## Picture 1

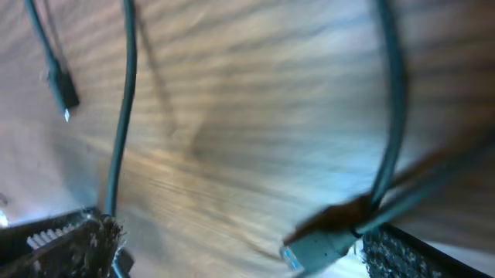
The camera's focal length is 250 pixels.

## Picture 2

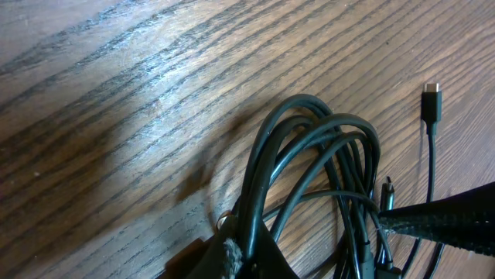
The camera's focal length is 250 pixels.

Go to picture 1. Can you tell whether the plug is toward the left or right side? Left
